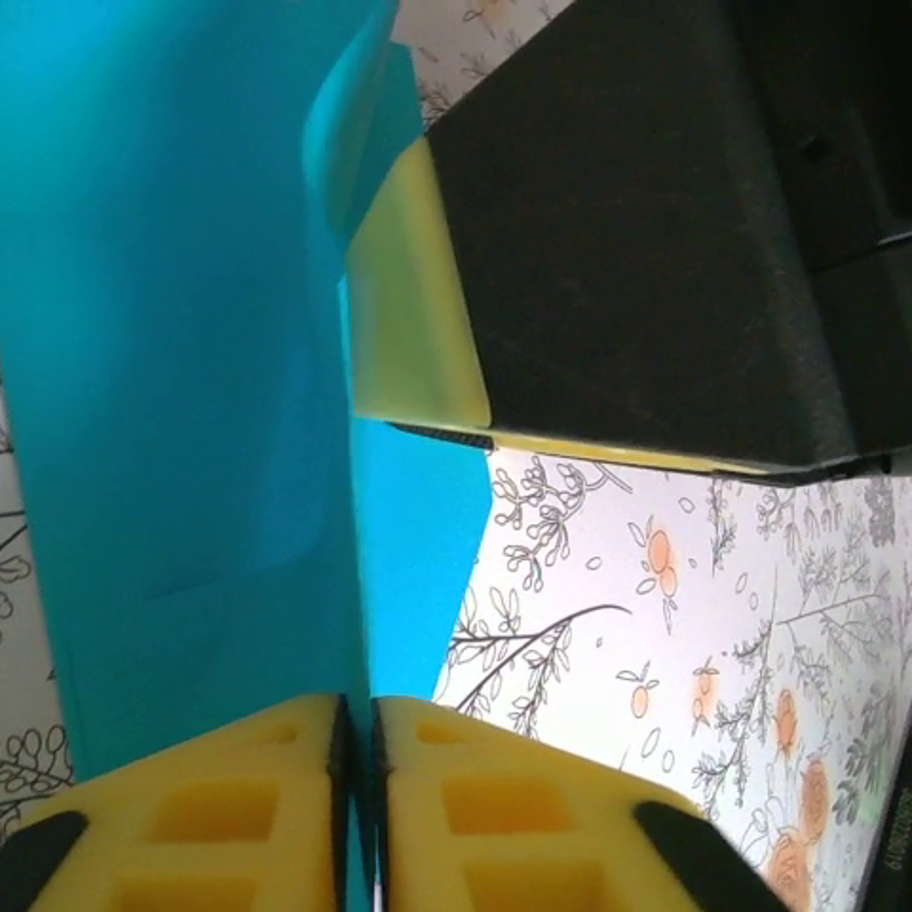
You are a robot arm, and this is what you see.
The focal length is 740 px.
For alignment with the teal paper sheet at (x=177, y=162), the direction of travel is left.
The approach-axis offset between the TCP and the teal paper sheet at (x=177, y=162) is 5.5 centimeters.
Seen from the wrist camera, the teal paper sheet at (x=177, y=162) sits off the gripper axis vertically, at 6.3 centimeters up.
